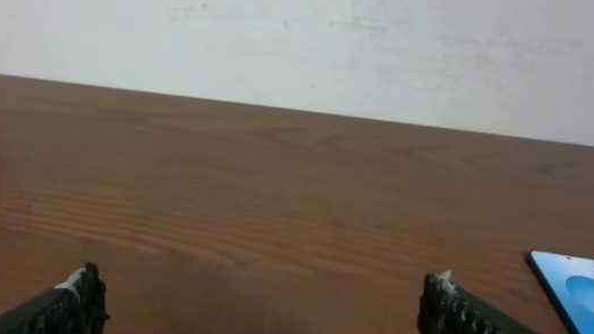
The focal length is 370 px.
Advance the TCP 30 cm along its approach direction: would it remain short of the phone? -> no
Side of the phone with respect to the end effector: left or right? -> right
